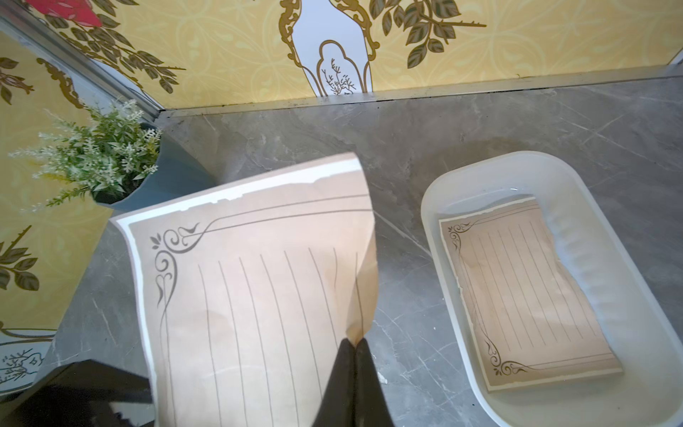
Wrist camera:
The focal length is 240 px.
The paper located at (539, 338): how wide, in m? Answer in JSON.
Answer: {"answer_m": 0.126}
